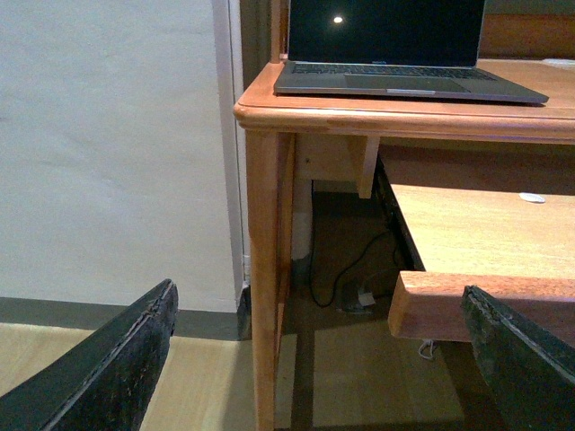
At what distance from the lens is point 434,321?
0.773 feet

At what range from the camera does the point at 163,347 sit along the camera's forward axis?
0.301ft

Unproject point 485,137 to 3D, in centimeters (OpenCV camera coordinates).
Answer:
(20.1, -8.4, 36.1)

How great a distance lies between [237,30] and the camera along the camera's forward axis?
2.184 ft

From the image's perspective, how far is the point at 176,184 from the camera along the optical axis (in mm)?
752

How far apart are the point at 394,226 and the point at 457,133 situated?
4.52 inches

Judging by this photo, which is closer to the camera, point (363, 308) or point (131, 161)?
point (131, 161)

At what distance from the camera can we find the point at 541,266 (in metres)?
0.278

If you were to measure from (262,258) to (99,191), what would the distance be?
1.590 ft

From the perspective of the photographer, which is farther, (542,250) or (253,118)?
(253,118)

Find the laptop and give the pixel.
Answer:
[396, 53]

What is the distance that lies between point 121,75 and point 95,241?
40.8 centimetres

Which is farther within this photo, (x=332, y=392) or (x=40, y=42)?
(x=332, y=392)

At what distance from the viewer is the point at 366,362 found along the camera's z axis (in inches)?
38.70

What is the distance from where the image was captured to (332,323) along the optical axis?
43.29 inches

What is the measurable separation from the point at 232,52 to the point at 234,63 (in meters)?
0.020

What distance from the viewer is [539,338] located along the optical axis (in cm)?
7.7

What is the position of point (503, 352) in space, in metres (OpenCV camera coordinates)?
(0.051, 0.031, 0.084)
